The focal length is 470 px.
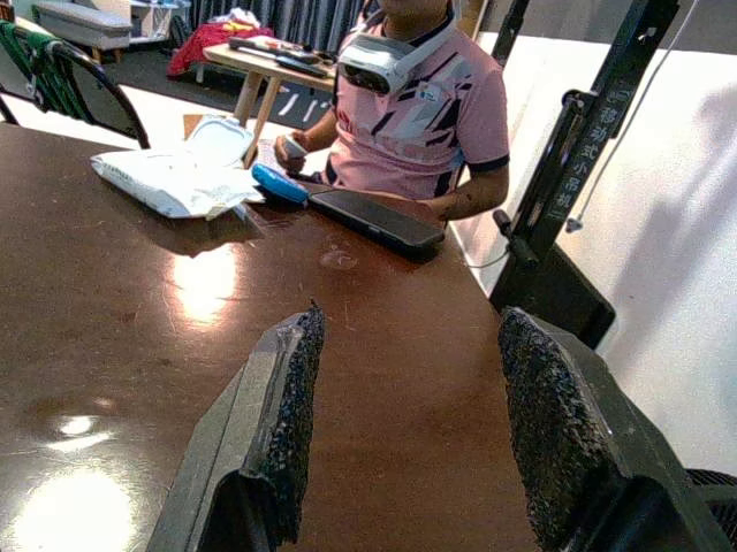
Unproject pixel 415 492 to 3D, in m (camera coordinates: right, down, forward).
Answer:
(0.025, 0.119, 0.246)

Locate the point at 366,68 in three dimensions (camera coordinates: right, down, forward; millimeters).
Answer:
(-2, -376, 880)

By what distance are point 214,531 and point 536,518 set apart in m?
0.057

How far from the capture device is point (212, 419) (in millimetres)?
77

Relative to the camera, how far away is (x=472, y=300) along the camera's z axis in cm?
46.6

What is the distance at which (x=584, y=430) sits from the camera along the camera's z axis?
7.2 cm

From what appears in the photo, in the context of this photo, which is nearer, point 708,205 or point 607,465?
point 607,465

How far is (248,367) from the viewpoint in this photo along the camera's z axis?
8.6cm

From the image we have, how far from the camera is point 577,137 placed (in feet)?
2.813

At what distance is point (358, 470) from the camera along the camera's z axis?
0.825 ft

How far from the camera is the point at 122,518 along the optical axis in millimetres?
200

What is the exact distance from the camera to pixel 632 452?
0.067 meters

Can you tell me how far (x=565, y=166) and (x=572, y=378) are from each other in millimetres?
883

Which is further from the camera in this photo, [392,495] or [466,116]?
[466,116]

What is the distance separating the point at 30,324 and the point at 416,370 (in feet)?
0.829

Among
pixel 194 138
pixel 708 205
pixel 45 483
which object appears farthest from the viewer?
pixel 708 205

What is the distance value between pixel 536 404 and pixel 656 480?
0.027 meters

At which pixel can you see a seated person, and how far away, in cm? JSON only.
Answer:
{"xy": [415, 115], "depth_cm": 91.1}
